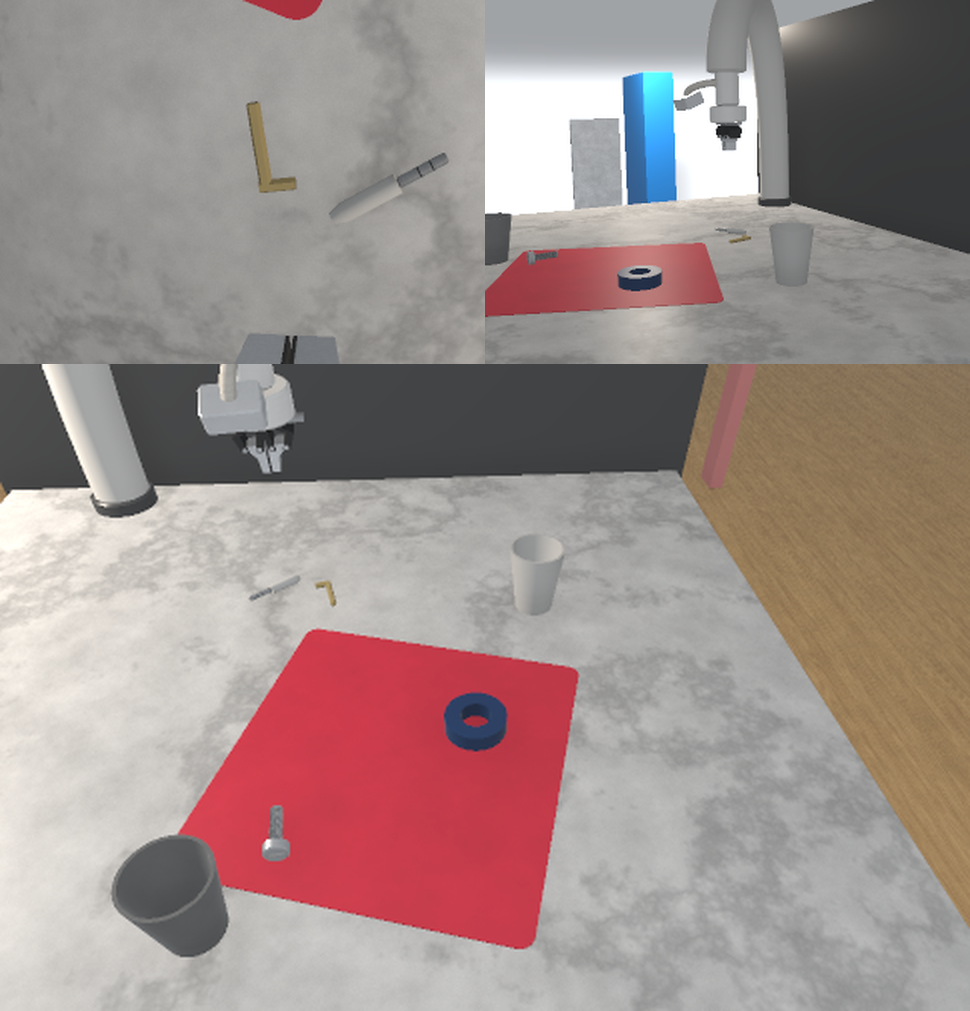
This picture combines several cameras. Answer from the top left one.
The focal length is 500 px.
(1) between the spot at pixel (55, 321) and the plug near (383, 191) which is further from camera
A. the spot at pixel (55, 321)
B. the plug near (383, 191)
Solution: A.
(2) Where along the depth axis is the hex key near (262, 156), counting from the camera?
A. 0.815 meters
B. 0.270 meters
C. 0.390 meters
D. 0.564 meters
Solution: B.
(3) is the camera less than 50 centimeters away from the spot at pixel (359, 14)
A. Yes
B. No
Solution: A.
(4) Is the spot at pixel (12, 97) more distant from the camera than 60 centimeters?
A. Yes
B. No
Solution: B.
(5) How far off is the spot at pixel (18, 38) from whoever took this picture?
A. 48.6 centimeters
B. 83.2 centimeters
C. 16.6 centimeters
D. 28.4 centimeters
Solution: D.
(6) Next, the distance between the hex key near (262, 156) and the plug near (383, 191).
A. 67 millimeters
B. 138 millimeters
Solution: A.
